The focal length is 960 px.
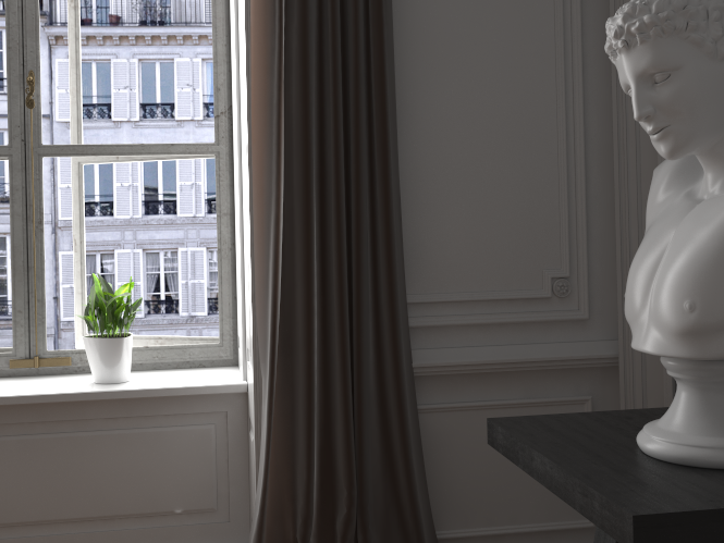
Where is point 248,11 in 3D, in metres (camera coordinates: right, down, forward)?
(-0.33, -0.77, 2.80)

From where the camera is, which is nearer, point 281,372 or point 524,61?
point 281,372

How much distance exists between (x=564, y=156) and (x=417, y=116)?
48 cm

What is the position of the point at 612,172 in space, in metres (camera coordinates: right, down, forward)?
(0.79, -0.31, 3.03)

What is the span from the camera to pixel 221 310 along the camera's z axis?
350cm

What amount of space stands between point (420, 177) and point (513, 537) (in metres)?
1.15

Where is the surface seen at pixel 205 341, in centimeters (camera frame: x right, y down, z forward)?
(-60, 26, 369)

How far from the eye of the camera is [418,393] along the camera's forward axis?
9.71 feet

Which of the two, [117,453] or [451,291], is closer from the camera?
[451,291]

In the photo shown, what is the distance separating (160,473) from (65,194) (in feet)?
11.2

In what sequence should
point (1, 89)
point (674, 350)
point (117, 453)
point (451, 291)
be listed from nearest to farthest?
point (674, 350), point (451, 291), point (117, 453), point (1, 89)

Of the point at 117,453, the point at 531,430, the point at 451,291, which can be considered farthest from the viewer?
the point at 117,453

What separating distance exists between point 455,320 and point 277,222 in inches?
25.6

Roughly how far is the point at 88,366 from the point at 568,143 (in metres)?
1.83

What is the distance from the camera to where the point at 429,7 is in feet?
9.52

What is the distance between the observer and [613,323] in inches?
120

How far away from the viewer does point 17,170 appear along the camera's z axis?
3341 mm

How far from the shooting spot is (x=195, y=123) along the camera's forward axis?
625 centimetres

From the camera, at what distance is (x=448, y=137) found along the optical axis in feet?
9.63

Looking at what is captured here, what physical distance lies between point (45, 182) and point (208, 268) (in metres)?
1.18

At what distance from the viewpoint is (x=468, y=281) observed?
117 inches

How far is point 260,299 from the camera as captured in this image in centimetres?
275

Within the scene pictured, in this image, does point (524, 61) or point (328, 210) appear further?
point (524, 61)
